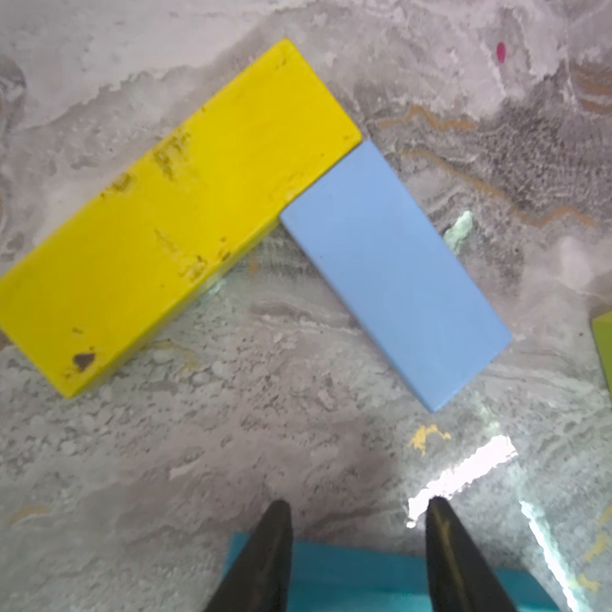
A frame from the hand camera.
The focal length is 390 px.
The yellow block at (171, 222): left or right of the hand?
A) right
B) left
B
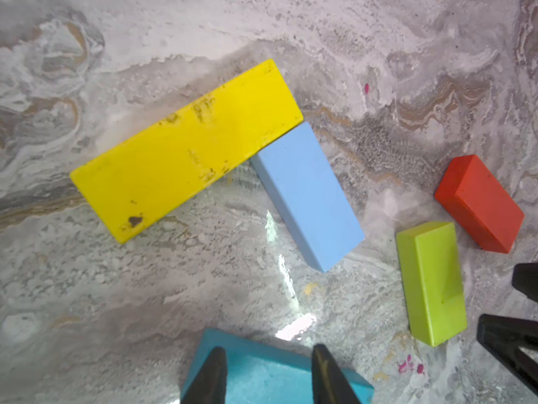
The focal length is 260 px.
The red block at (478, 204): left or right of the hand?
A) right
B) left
A
